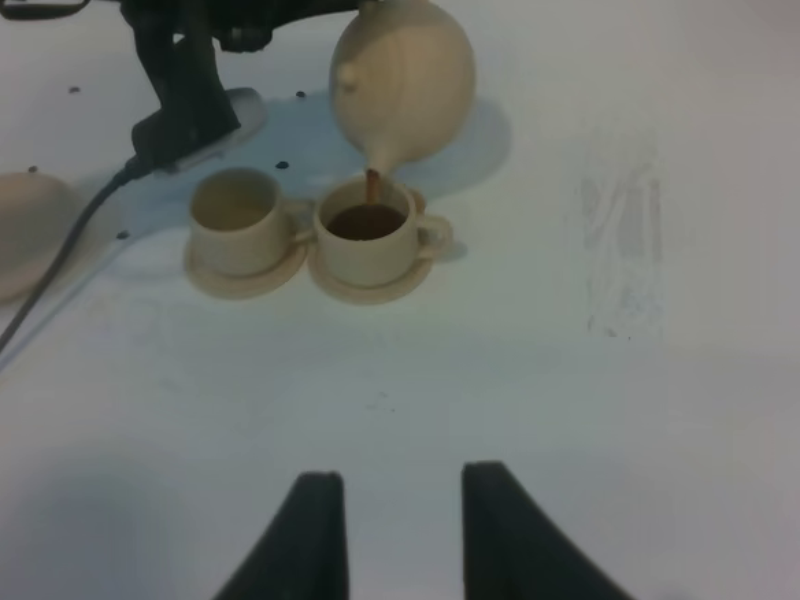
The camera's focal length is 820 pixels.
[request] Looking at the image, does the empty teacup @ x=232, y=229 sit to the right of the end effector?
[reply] no
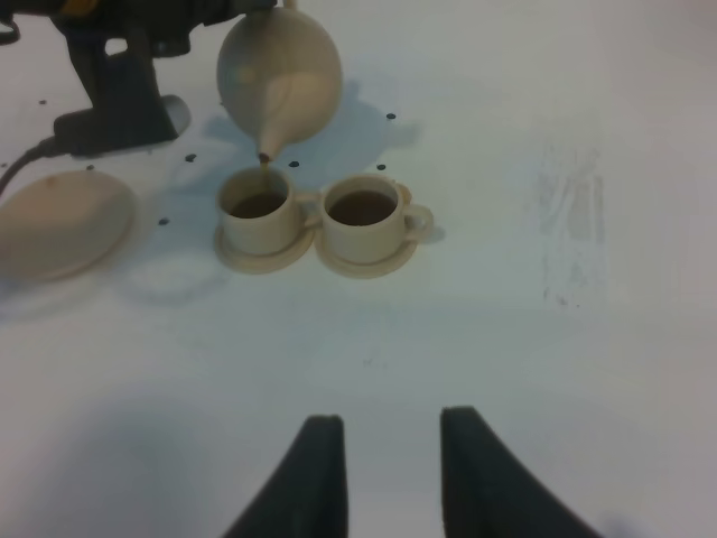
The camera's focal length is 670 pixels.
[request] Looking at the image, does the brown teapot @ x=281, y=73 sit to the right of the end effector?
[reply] no
